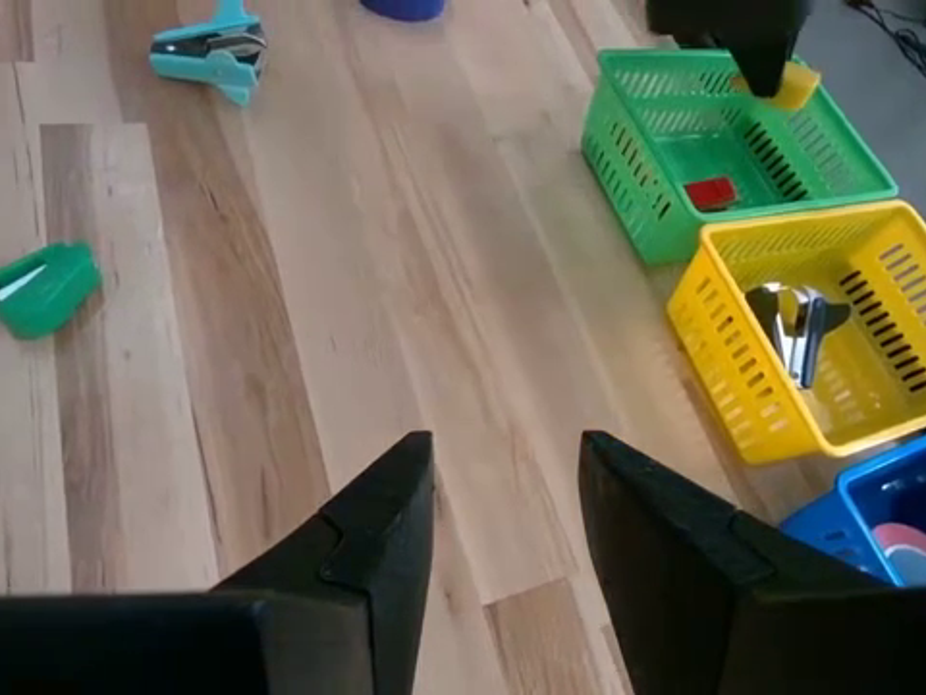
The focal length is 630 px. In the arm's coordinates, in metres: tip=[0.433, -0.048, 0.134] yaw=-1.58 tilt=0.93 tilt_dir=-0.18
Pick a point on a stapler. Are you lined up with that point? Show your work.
Stapler: pixel (209, 51)
Going straight down, the gripper lands at: (398, 595)
Gap right in the image ~ -0.112 m
Gap up in the image ~ 0.242 m
Image right, in the arm's axes = (cos(yaw), sin(yaw)) = (cos(-1.58), sin(-1.58)) = (-0.009, -1.000)
Image up, in the arm's axes = (-sin(yaw), cos(yaw)) = (1.000, -0.009)
Move = gap right * image right + gap up * image up = -0.112 * (-0.009, -1.000) + 0.242 * (1.000, -0.009) = (0.243, 0.110) m
New position = tip + move = (0.433, -0.048) + (0.243, 0.110) = (0.676, 0.062) m
Distance to move = sqrt(0.243**2 + 0.110**2) = 0.267 m
Lined up (within 0.02 m)? 0.267 >= 0.02, so no
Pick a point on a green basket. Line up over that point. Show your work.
Green basket: pixel (681, 132)
Going straight down, the gripper lands at: (398, 595)
Gap right in the image ~ 0.166 m
Gap up in the image ~ 0.286 m
Image right, in the arm's axes = (cos(yaw), sin(yaw)) = (cos(-1.58), sin(-1.58)) = (-0.009, -1.000)
Image up, in the arm's axes = (-sin(yaw), cos(yaw)) = (1.000, -0.009)
Move = gap right * image right + gap up * image up = 0.166 * (-0.009, -1.000) + 0.286 * (1.000, -0.009) = (0.285, -0.169) m
New position = tip + move = (0.433, -0.048) + (0.285, -0.169) = (0.718, -0.217) m
Distance to move = sqrt(0.285**2 + (-0.169)**2) = 0.331 m
Already lined up (within 0.02 m)? 0.331 >= 0.02, so no
